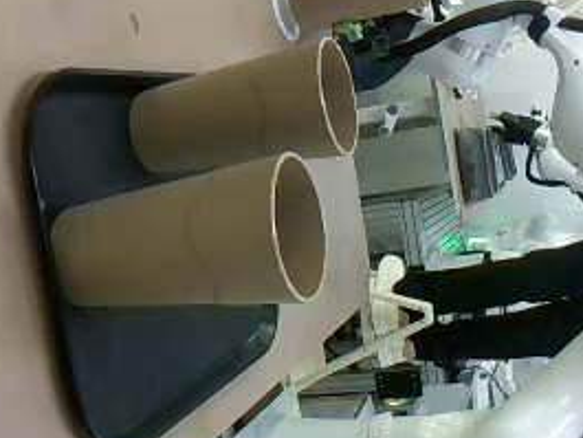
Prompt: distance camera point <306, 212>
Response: From the lens, point <306, 212> is about 47.4cm away.

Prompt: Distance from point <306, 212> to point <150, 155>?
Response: The distance separating point <150, 155> and point <306, 212> is roughly 15.3cm.

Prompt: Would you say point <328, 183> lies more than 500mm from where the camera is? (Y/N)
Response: Y

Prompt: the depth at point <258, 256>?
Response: The camera sees point <258, 256> at a depth of 41.2cm.

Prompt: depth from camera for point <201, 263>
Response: The estimated depth of point <201, 263> from the camera is 42.4cm.

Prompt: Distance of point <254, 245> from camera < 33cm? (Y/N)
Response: N

